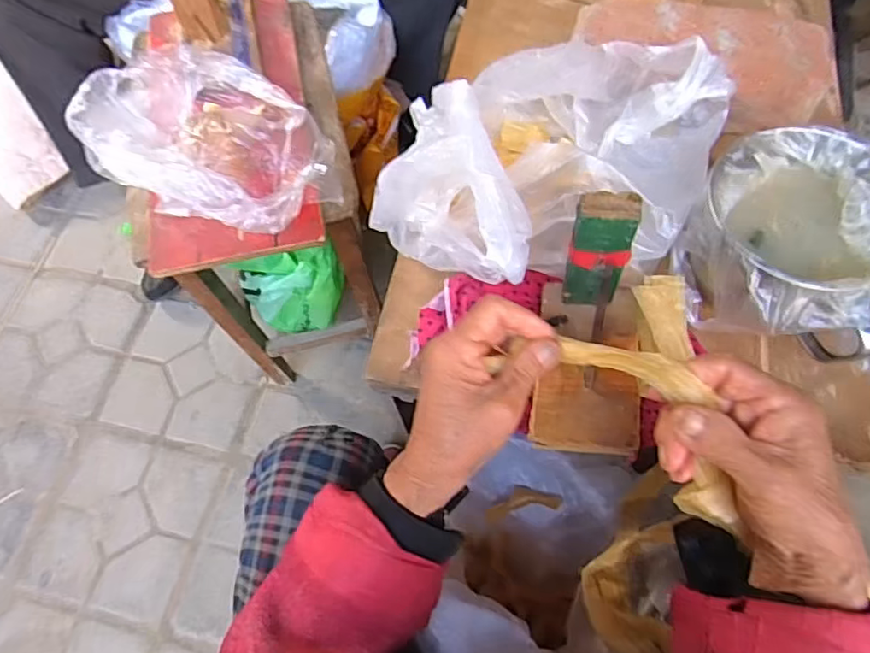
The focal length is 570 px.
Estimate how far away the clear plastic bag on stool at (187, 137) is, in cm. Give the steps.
Edge pixels: (110, 67), (326, 200)
Physical size across the view ≈ 23.9 cm
Size in pixels = sqrt((326 - 110)^2 + (200 - 67)^2) = 254 px
Distance = focal length * physical size / size in pixels = 570 * 23.9 / 254 = 53.6 cm
